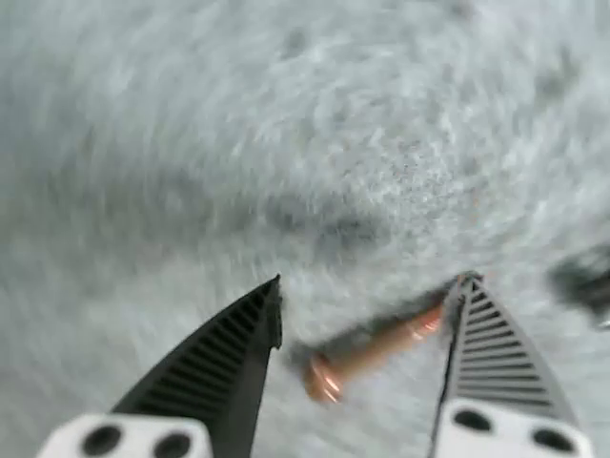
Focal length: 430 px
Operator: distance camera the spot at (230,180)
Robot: 148 millimeters
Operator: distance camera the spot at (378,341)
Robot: 161 millimeters
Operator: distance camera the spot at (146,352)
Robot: 177 millimeters
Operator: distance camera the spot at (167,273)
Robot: 164 millimeters
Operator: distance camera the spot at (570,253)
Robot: 142 millimeters
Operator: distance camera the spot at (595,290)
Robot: 145 millimeters
